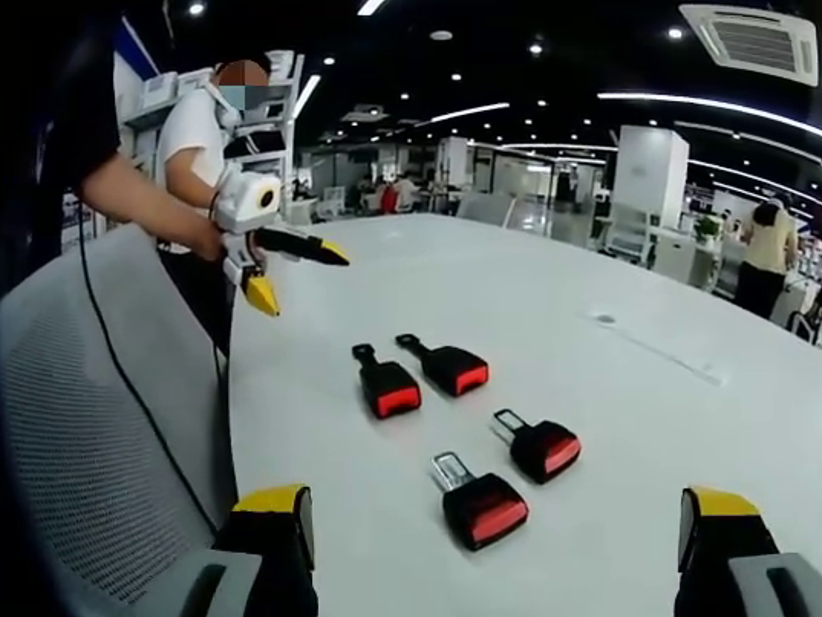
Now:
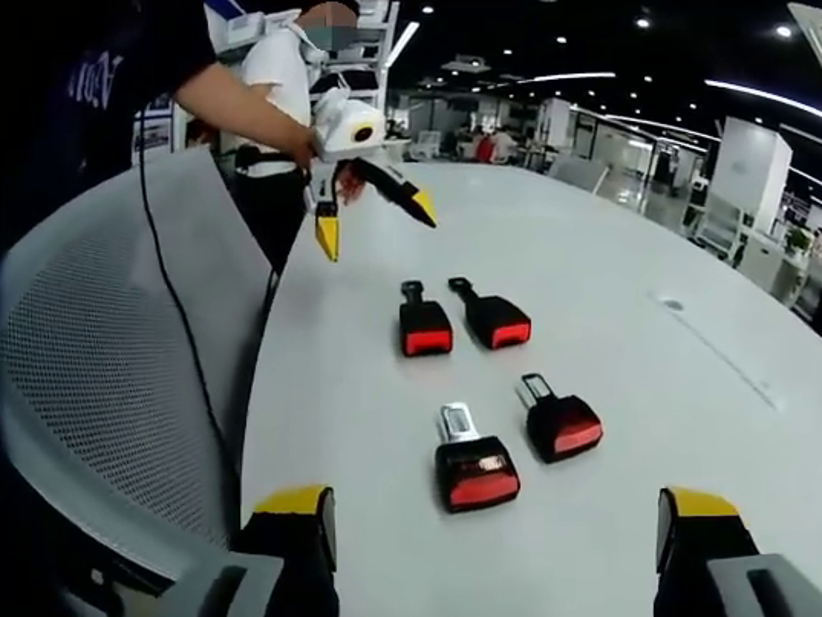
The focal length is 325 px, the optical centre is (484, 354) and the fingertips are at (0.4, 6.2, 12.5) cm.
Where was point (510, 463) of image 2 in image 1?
[514, 491]
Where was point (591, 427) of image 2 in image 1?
[570, 444]
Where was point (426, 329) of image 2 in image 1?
[393, 390]
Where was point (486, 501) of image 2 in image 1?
[502, 530]
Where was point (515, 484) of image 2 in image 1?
[524, 509]
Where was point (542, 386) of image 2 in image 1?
[514, 419]
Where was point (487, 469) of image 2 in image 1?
[496, 502]
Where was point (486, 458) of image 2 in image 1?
[491, 493]
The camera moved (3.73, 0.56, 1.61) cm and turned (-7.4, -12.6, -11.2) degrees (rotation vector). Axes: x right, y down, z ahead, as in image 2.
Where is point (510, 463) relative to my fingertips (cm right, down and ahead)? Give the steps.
Match in image 1: (514, 491)
Lens distortion: small
With the camera's turn undone = (514, 491) rotated by (7.4, 12.6, 11.2) degrees = (562, 458)
Shift in x = 562 - 510 = 52 px
Pixels from centre = 562 - 484 = 78 px
Depth = (focal length * move right - pixels from centre * move ahead) / shift = (325 * 3.73 - 78 * 1.61) / 52 = (1212.25 - 125.58) / 52 = 1086.67 / 52 = 20.9 cm
Right of the camera ~ 1.7 cm
Down from the camera ~ 7.2 cm
Offset = (right, down, depth) - fingertips = (1.7, 7.2, 20.9) - (0.4, 6.2, 12.5) = (1.3, 1.0, 8.4) cm
If I closed now, would that point be between the fingertips? no
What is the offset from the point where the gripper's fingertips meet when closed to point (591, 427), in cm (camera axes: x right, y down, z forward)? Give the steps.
Match in image 1: (570, 444)
Lens distortion: small
With the camera's turn undone = (570, 444) rotated by (7.4, 12.6, 11.2) degrees = (631, 428)
Shift in x = 631 - 591 = 40 px
Pixels from centre = 631 - 484 = 147 px
Depth = (focal length * move right - pixels from centre * move ahead) / shift = (325 * 3.73 - 147 * 1.61) / 40 = (1212.25 - 236.67) / 40 = 975.58 / 40 = 24.4 cm
Right of the camera ~ 8.4 cm
Down from the camera ~ 5.8 cm
Offset = (right, down, depth) - fingertips = (8.4, 5.8, 24.4) - (0.4, 6.2, 12.5) = (8.0, -0.4, 11.9) cm
If I closed now, would that point be between the fingertips? no
